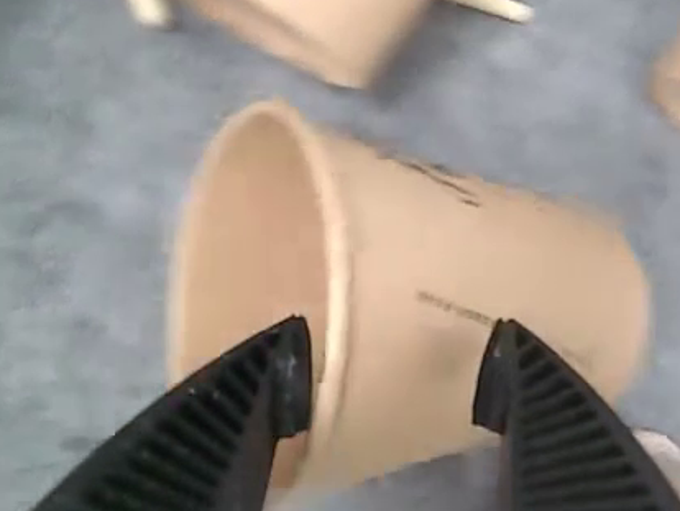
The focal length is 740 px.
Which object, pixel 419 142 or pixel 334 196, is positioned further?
pixel 419 142

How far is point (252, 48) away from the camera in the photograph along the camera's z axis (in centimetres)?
18.2

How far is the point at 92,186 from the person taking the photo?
180 mm

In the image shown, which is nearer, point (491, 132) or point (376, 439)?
point (376, 439)

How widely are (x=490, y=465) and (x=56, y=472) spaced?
116mm

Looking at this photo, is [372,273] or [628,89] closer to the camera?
[372,273]

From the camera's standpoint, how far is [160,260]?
0.19 metres

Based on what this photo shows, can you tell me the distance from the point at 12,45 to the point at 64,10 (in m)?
0.01

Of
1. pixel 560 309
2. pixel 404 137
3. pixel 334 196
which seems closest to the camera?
pixel 334 196

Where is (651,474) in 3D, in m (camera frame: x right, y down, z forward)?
(0.038, 0.027, 0.091)

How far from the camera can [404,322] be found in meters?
0.14

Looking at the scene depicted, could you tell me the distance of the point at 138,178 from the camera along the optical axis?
0.18 meters

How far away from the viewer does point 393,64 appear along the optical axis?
191 mm

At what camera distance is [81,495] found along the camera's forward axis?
0.09 meters

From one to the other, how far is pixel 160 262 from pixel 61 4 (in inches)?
2.53

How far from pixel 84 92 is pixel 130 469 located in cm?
11.0

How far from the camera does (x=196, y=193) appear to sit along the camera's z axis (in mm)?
180

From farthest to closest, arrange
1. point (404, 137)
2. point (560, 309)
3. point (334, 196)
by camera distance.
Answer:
1. point (404, 137)
2. point (560, 309)
3. point (334, 196)

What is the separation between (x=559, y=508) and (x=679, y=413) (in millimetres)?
161

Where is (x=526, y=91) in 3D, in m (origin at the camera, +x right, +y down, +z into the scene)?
(0.051, -0.045, 0.200)

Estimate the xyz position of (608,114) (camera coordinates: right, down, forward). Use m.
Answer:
(0.076, -0.040, 0.206)

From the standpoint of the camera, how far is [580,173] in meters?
0.21

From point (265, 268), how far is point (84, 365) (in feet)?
0.16
